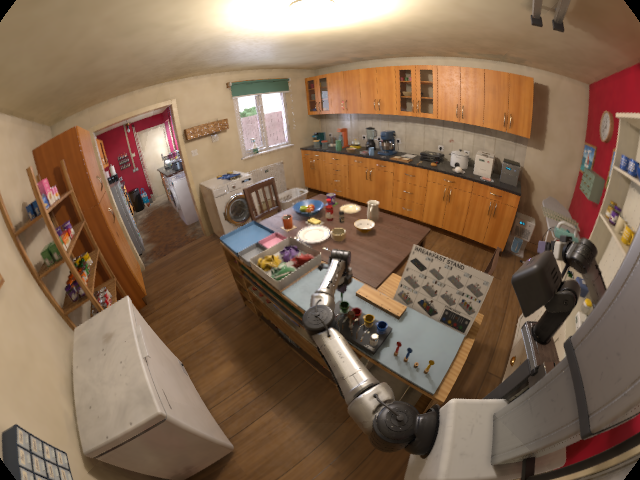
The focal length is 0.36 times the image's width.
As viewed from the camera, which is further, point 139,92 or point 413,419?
point 139,92

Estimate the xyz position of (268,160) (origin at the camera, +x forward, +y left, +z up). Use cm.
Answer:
(375.4, 87.7, 135.4)

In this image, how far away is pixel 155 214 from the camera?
14.996 feet

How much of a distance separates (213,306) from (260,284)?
1064 mm

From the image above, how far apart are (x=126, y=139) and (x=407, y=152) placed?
662.4 cm

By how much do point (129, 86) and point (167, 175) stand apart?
230.6cm

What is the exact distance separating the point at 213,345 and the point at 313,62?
3.987 meters

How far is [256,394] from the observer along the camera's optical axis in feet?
4.546

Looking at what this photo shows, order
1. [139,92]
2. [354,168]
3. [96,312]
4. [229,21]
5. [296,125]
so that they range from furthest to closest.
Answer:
1. [296,125]
2. [354,168]
3. [139,92]
4. [96,312]
5. [229,21]

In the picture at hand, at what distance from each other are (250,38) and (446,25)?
5.503ft

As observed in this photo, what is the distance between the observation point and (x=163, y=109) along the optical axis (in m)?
4.399

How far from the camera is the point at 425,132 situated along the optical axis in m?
2.891

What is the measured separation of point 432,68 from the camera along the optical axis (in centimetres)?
208.9

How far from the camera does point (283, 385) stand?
57.11 inches

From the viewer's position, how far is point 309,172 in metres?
4.224

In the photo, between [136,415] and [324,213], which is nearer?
[136,415]

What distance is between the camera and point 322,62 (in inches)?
117.43

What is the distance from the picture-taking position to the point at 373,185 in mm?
3344

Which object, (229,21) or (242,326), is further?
(242,326)

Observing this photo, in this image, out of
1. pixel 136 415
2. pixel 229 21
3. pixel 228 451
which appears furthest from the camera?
pixel 229 21

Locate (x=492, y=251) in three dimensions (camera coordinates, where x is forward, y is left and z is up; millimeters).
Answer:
(2436, -2223, -148)

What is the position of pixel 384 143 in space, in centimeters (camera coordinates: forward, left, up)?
(303.0, -91.4, 136.7)

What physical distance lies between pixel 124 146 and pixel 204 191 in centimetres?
415.5
